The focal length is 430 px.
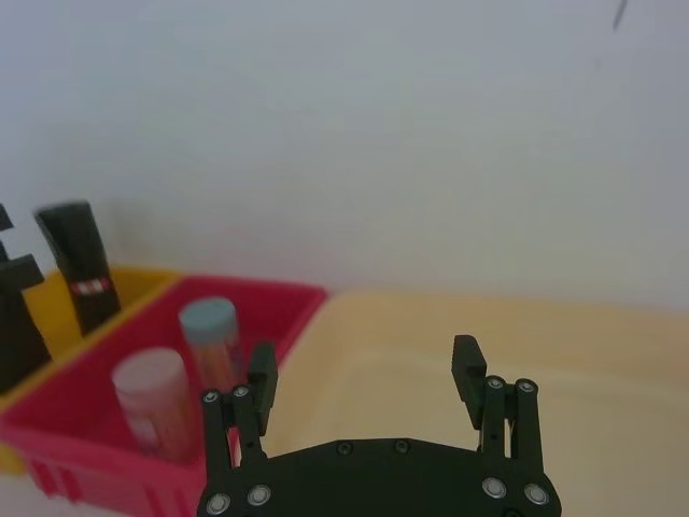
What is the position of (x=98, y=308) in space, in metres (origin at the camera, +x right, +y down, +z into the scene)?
(-0.268, 0.055, 0.464)

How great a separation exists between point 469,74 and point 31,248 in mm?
570

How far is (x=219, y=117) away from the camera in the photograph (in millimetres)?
408

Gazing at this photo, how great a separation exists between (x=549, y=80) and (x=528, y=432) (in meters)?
0.290

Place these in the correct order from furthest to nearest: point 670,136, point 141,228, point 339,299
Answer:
point 141,228 > point 339,299 > point 670,136

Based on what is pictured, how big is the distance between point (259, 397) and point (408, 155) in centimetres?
28.3

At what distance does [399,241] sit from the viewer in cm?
41.6

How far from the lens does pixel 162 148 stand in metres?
0.439

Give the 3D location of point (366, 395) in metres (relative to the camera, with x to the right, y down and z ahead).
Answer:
(0.023, 0.129, 0.398)

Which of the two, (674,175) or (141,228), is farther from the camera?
(141,228)

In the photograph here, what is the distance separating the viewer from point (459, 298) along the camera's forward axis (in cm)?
40.5

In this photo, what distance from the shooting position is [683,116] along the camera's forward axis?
31.2cm

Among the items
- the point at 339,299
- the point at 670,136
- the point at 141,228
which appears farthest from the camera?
the point at 141,228

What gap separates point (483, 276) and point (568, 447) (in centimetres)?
15.9

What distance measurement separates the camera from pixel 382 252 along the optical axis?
426mm

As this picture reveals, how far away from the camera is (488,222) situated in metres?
0.385

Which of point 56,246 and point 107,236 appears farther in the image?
point 107,236

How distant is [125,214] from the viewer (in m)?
0.493

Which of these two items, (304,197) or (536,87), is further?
(304,197)

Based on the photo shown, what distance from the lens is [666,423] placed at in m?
0.338

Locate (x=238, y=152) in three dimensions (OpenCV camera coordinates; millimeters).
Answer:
(-102, -105, 418)

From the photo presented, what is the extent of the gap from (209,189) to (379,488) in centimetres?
39.6

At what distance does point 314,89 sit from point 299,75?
1.8 centimetres
